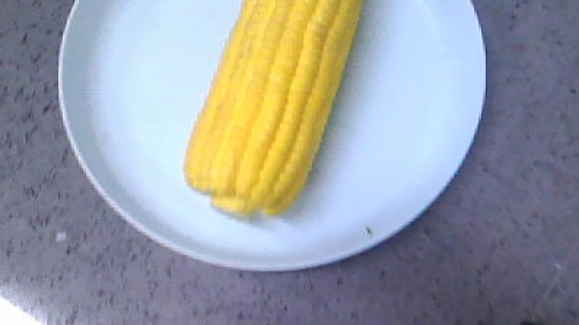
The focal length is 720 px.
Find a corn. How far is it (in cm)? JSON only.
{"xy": [263, 120], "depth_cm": 28.0}
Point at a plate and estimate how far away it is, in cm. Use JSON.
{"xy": [156, 8], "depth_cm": 33.7}
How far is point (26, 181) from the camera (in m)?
0.323
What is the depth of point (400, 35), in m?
0.334
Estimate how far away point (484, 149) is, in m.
0.325
